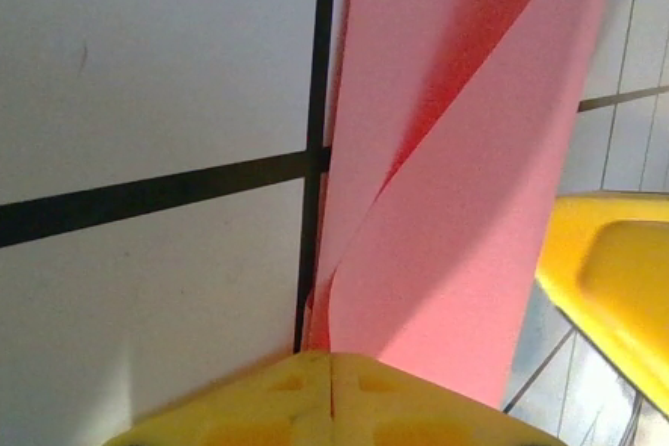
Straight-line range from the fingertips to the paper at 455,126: 2.1 inches.
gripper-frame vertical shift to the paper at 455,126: Up by 1.1 inches.
